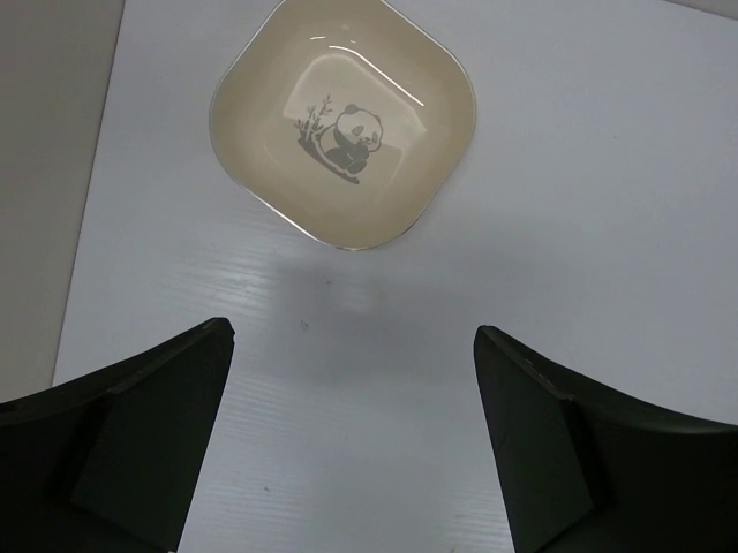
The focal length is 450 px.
* **far object the surface at (150, 401) vs the surface at (728, 123):** surface at (728, 123)
* **depth at the cream plate seen at (343, 121) (centimeters):** 30.4
* **the surface at (118, 489) or the surface at (601, 265) in front:** surface at (118, 489)
* **estimated depth of the surface at (185, 301) (centimeters):** 30.0
* **the surface at (310, 163) range from camera (centimeters):** 30.3
* **distance from camera to the surface at (520, 150) (centimeters):** 31.9
